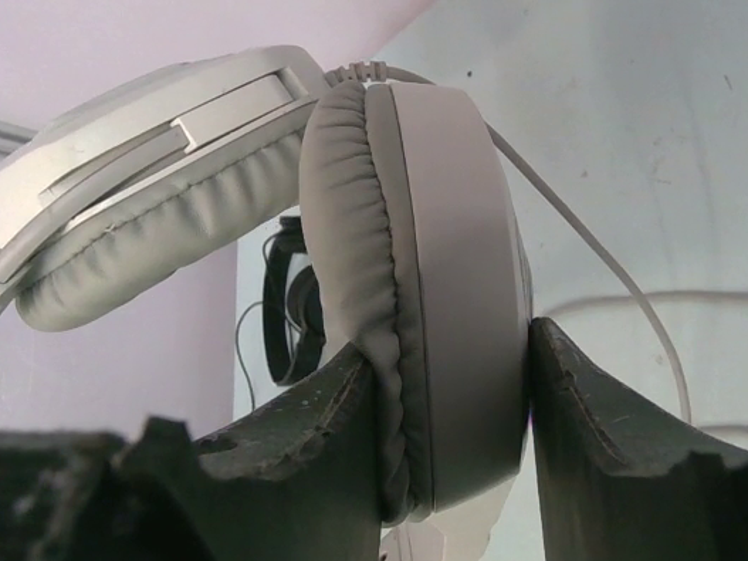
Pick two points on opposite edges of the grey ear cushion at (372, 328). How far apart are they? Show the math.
Real size ≈ 8.9 cm
Edge pixels: (338, 85), (400, 519)
Size in pixels = sqrt((400 - 338)^2 + (519 - 85)^2) = 438 px
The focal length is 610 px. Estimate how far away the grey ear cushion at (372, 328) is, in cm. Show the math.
Depth = focal length * real size / size in pixels = 610 * 8.9 / 438 = 12.4 cm
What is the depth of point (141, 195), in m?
0.157
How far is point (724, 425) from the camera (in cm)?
31.8
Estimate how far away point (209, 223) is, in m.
0.165
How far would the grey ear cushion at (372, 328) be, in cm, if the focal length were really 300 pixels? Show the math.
Depth = focal length * real size / size in pixels = 300 * 8.9 / 438 = 6.1 cm
